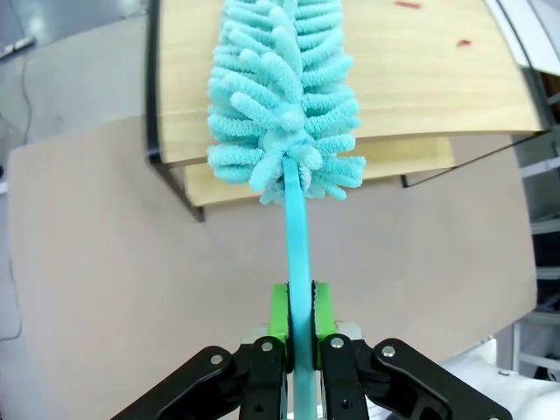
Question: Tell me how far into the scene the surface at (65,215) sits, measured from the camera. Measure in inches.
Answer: 19 inches

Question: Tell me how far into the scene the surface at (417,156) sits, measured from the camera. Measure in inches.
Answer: 17 inches

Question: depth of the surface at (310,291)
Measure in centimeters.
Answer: 13 centimeters

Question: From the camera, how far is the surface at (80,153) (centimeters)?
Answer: 50 centimeters

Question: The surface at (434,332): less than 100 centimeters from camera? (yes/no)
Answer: yes

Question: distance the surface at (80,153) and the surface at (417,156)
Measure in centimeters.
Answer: 58 centimeters

